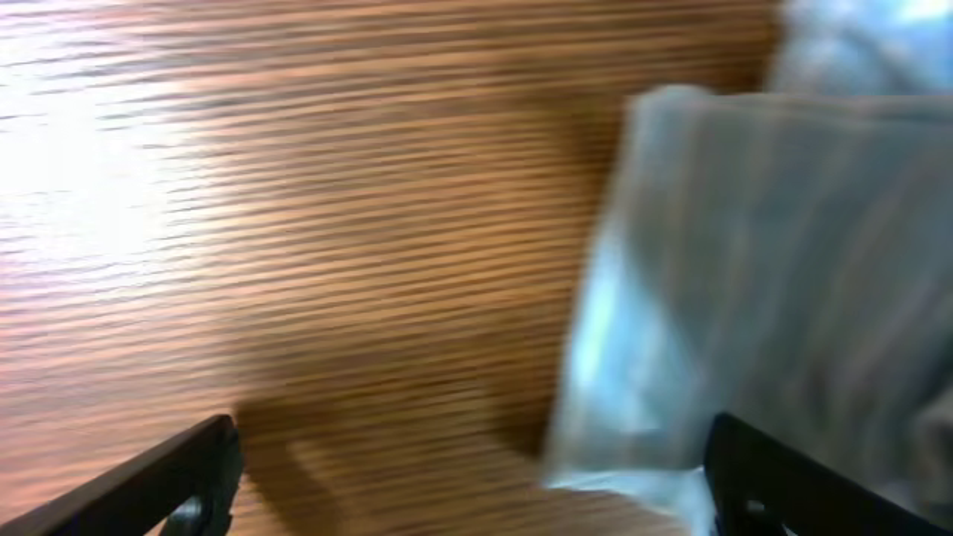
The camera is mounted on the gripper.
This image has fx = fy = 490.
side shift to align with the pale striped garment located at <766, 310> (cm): right 6.3
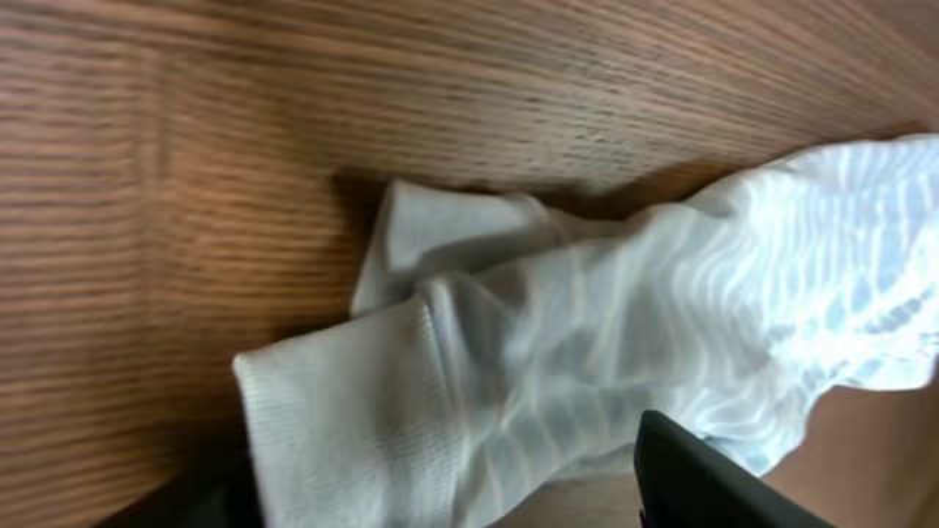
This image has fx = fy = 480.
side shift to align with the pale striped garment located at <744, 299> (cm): right 9.1
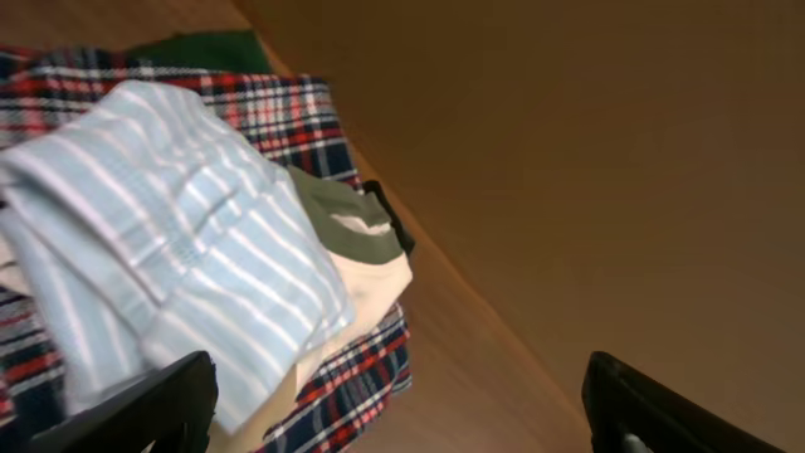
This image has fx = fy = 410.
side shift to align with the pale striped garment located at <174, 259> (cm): left 8.8
